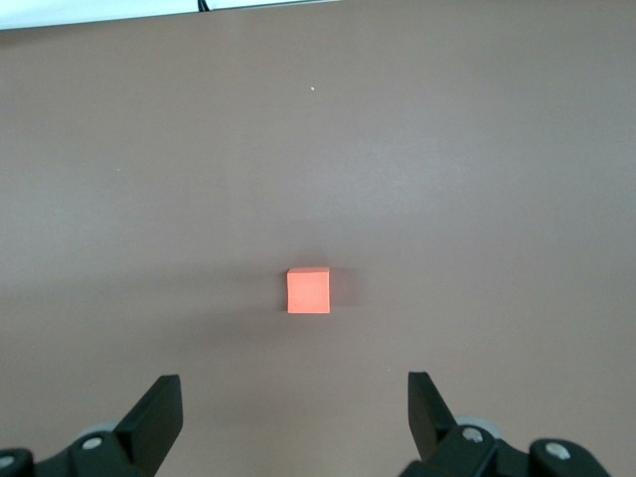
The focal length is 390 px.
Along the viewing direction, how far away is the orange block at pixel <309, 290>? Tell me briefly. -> 22.0 inches, roughly.
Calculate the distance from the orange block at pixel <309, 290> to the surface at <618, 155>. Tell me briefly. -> Around 20.6 inches, point to point.
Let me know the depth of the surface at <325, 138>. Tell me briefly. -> Approximately 23.8 inches.
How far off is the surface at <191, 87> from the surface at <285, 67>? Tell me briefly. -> Approximately 6.0 inches.
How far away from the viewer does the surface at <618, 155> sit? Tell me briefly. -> About 23.3 inches.
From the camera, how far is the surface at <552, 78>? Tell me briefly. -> Depth: 23.1 inches.
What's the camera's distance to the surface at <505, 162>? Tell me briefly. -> Somewhere near 23.6 inches.
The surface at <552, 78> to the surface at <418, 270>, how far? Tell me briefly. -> Just about 14.2 inches.
